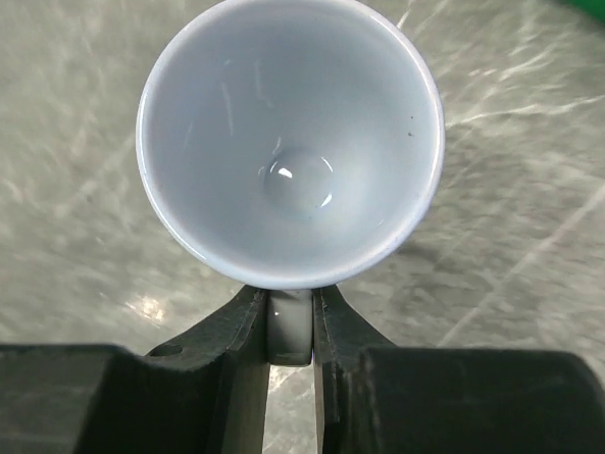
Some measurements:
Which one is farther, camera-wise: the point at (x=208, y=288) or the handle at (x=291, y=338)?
That's the point at (x=208, y=288).
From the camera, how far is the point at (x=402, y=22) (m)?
0.322m.
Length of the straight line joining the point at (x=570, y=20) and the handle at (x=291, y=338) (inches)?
13.1in
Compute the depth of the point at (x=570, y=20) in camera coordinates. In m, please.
Roughly 0.300m.
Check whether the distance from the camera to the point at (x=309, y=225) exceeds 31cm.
nope
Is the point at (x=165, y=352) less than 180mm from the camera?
yep
